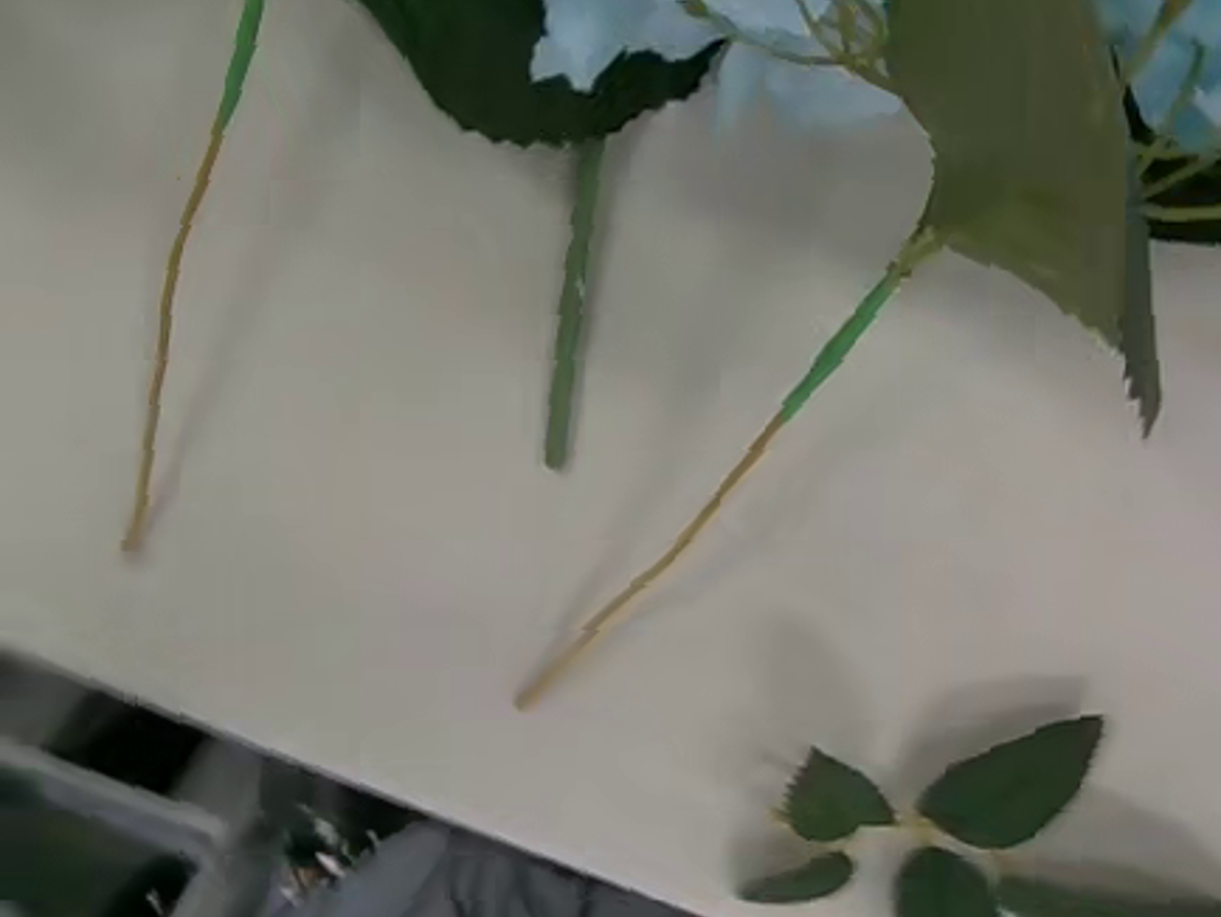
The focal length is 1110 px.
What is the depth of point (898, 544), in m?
0.294
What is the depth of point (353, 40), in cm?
27.3
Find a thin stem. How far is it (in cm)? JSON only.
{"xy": [879, 299], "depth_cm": 25.6}
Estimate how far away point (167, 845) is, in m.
0.621
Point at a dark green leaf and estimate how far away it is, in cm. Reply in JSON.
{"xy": [1011, 794], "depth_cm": 30.7}
